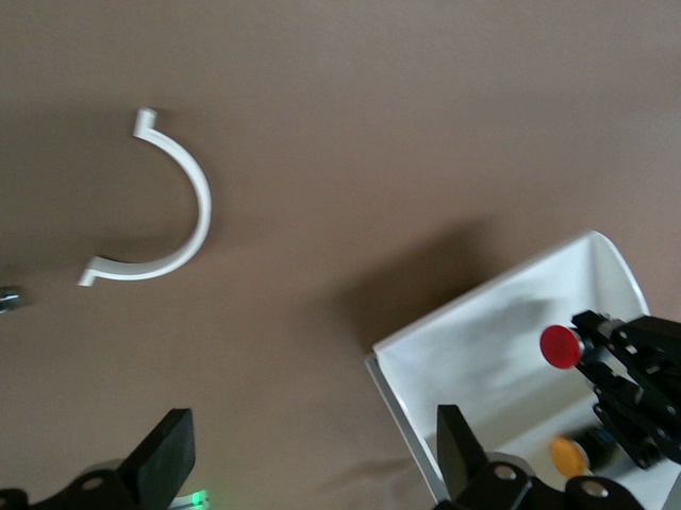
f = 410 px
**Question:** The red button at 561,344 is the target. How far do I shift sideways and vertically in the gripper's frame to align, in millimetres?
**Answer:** right by 221, down by 41

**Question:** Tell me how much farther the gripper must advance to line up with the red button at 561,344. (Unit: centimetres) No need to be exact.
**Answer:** 23

